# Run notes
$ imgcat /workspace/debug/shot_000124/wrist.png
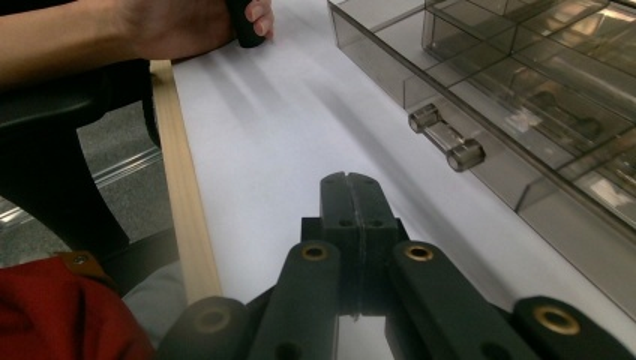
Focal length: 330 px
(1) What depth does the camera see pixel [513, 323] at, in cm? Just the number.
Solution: 5.6
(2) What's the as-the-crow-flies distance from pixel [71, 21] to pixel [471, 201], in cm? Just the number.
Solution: 32.8
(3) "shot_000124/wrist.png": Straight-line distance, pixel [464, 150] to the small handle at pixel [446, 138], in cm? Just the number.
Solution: 1.0
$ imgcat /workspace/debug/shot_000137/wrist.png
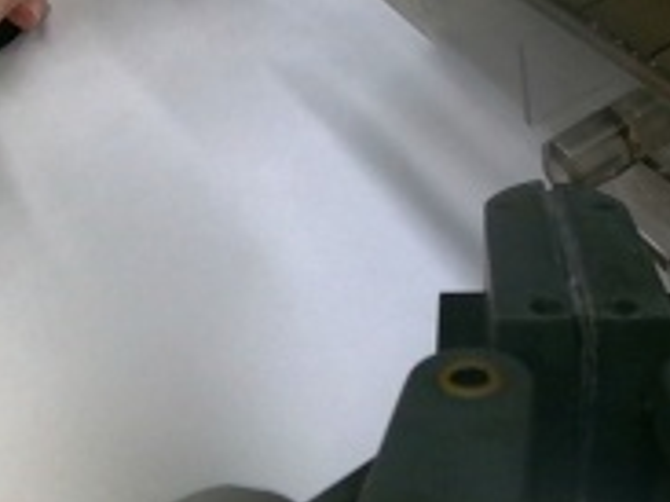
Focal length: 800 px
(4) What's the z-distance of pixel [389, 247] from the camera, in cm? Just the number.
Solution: 17.2
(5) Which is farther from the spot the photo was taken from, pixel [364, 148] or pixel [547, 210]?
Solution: pixel [364, 148]
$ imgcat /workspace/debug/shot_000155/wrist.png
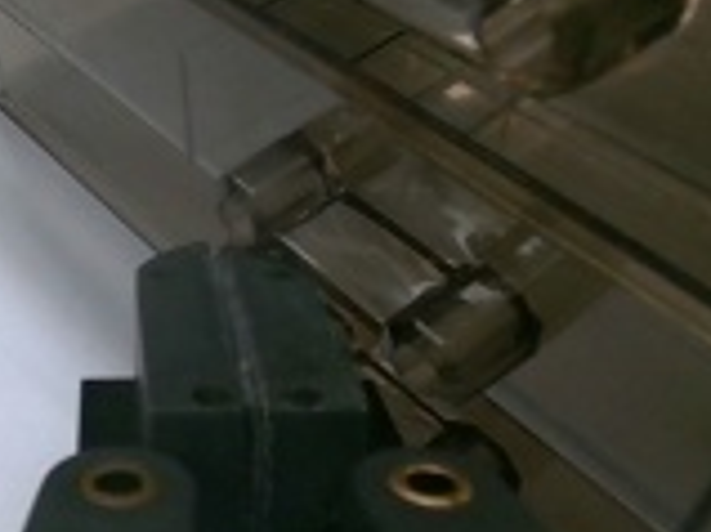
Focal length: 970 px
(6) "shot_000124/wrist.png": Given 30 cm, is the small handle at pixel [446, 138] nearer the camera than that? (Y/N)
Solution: Y
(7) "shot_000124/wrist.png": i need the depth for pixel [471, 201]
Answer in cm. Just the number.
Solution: 16.1
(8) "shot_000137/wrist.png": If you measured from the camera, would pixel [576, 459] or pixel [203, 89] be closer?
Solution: pixel [576, 459]
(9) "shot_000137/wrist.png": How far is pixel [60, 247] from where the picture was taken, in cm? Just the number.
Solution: 20.3
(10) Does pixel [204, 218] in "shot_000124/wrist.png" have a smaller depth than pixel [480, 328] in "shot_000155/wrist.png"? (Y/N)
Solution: N
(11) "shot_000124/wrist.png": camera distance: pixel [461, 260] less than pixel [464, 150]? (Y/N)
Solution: N
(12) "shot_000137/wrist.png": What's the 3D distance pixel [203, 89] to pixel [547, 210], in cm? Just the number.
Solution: 15.2
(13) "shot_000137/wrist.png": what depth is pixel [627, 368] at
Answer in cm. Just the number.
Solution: 7.3
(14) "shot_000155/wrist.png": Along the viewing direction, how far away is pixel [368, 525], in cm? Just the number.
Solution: 6.6
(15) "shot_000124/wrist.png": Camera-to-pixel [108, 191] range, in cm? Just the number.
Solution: 122.8
